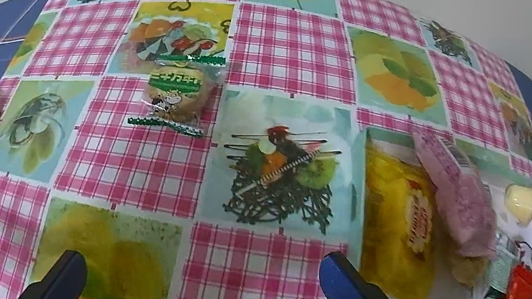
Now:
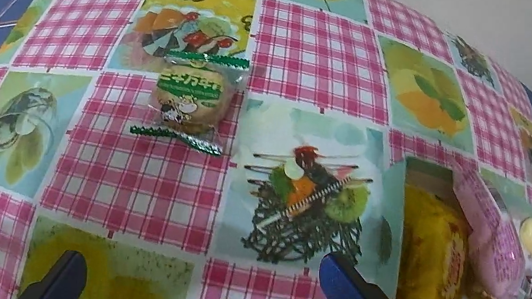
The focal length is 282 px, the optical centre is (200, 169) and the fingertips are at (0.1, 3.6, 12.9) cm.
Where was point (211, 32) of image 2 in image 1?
[194, 37]
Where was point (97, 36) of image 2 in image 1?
[97, 46]
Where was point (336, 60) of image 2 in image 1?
[305, 51]
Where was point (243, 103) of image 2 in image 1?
[222, 94]
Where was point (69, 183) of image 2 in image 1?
[78, 168]
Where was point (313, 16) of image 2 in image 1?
[285, 15]
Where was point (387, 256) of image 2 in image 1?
[354, 215]
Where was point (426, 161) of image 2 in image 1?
[394, 133]
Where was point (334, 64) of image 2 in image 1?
[303, 55]
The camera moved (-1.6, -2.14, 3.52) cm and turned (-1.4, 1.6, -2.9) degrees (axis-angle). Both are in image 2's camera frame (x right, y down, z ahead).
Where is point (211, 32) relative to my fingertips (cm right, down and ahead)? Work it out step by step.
In image 1: (194, 37)
Lens distortion: large, but it has little effect on this depth
Without the rotation = (194, 37) rotated by (1.4, -1.6, 2.9) degrees = (193, 28)
Parallax in x = 193 − 211 = -18 px
Pixels from centre = 193 − 200 = -7 px
Depth = (focal length × move right − pixels from centre × move ahead) ÷ parallax = (282 × (-1.6) − (-7) × 3.52) ÷ (-18) = (-451.2 − (-24.64)) ÷ (-18) = -426.56 ÷ (-18) = 23.7 cm
Right of the camera ≈ 1.0 cm
Down from the camera ≈ -12.6 cm
From the fingertips = (right, down, depth) − fingertips = (1.0, -12.6, 23.7) − (0.1, 3.6, 12.9) = (0.9, -16.2, 10.8) cm
Is that point where the fingertips would close? no
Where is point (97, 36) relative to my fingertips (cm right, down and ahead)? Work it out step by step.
In image 1: (97, 46)
Lens distortion: too large to triangulate
Depth by eye ≈ 24.0 cm
Right of the camera ≈ -10.0 cm
Down from the camera ≈ -13.0 cm
From the fingertips = (right, down, depth) − fingertips = (-10.0, -13.0, 24.0) − (0.1, 3.6, 12.9) = (-10.1, -16.6, 11.1) cm
Is that point where the fingertips would close? no
